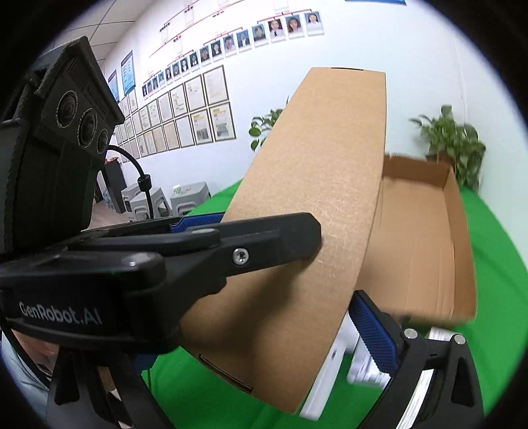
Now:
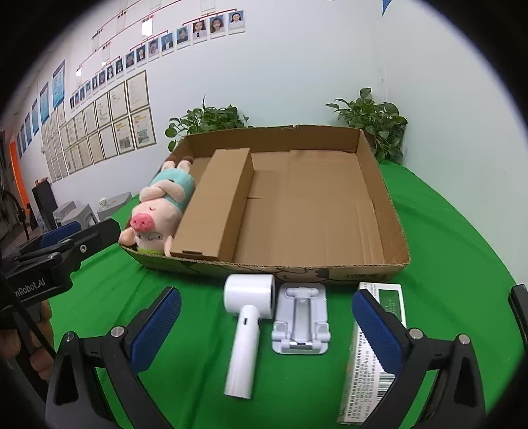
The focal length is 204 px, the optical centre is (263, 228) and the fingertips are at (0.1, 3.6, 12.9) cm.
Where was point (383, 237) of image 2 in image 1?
[457, 285]
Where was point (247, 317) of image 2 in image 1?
[336, 354]
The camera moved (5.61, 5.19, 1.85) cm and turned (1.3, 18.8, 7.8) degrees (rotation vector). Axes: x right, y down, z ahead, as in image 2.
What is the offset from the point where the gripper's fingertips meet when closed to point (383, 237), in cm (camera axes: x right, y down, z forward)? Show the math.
Same point in image 1: (457, 285)
Lens distortion: too large to triangulate
Depth by eye ≈ 28.6 cm
Right of the camera ≈ 19.2 cm
Down from the camera ≈ 1.5 cm
Offset = (right, down, depth) - fingertips = (19.2, 1.5, 28.6) - (0.1, 3.6, 12.9) = (19.1, -2.1, 15.7) cm
Between the fingers? no
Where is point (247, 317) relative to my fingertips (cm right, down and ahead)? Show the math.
Same point in image 1: (336, 354)
Lens distortion: too large to triangulate
Depth by eye ≈ 20.2 cm
Right of the camera ≈ -1.7 cm
Down from the camera ≈ 9.5 cm
Offset = (right, down, depth) - fingertips = (-1.7, 9.5, 20.2) - (0.1, 3.6, 12.9) = (-1.8, 5.9, 7.3) cm
Between the fingers? no
